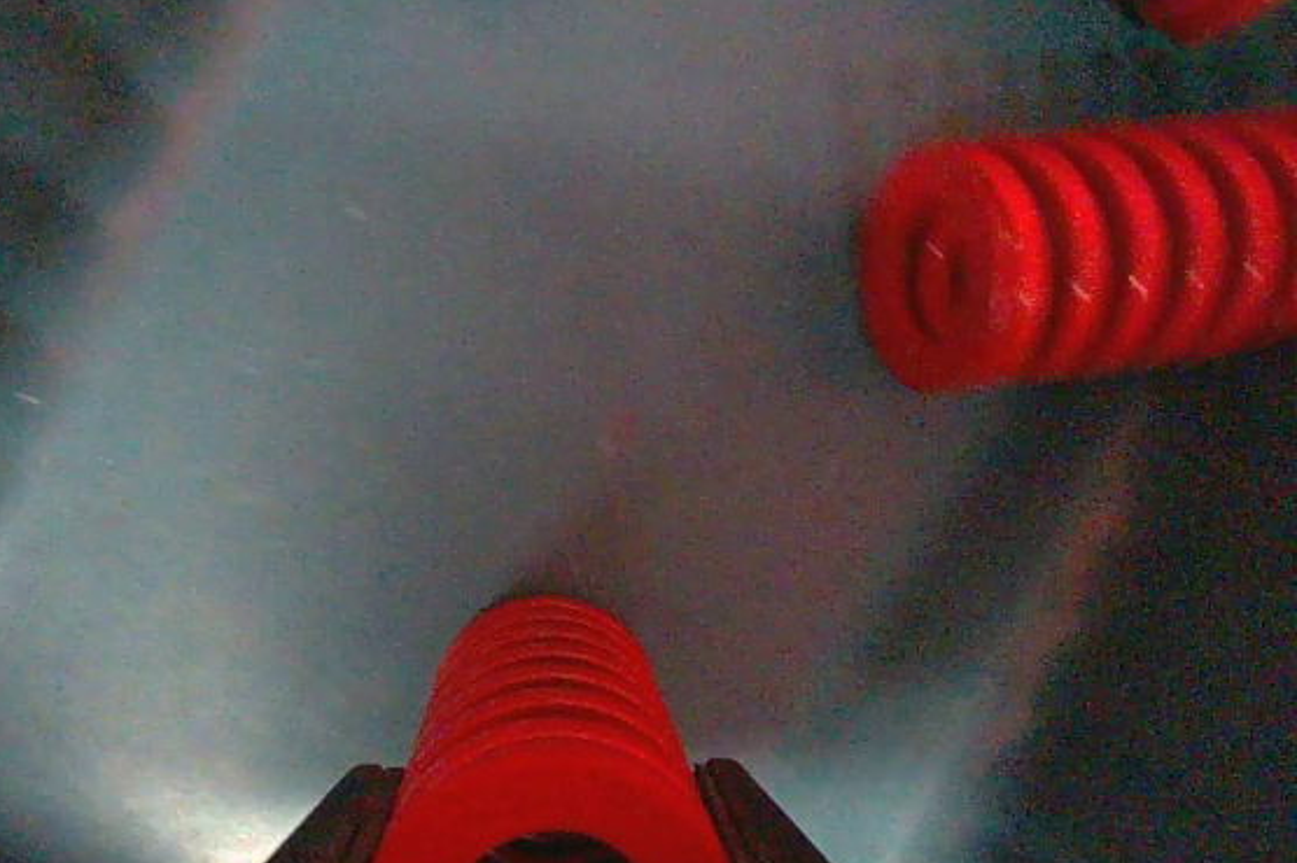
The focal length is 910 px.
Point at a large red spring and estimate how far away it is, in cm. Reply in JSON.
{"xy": [1118, 246], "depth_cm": 9.9}
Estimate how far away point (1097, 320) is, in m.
0.101
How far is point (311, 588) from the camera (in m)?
0.117
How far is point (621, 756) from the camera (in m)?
0.073
